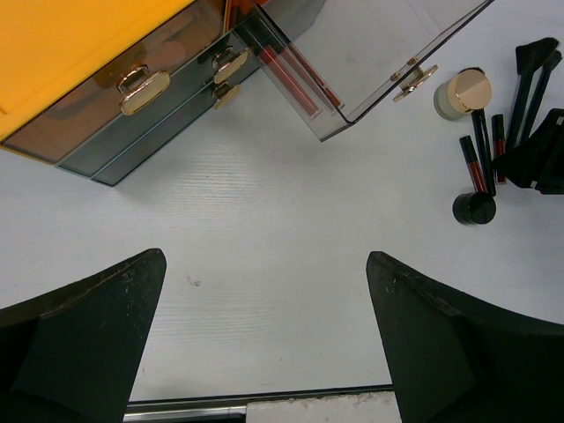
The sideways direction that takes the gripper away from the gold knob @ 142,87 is right.
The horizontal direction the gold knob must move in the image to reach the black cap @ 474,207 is right.
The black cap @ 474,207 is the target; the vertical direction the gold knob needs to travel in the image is down.
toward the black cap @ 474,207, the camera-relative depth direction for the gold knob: farther
